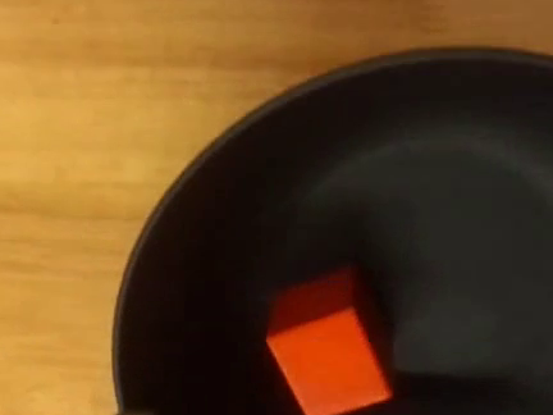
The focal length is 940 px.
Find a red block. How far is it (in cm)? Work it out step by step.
Position in the image: (319, 340)
Edge pixels: (305, 283), (351, 411)
Size in pixels = sqrt((351 - 305)^2 + (411 - 283)^2) = 136 px
Physical size ≈ 4.2 cm
Distance = focal length * physical size / size in pixels = 940 * 4.2 / 136 = 29.0 cm
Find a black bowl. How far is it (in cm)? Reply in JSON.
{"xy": [552, 224], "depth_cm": 27.8}
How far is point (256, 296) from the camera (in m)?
0.29
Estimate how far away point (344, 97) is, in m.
0.23
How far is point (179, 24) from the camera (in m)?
0.27
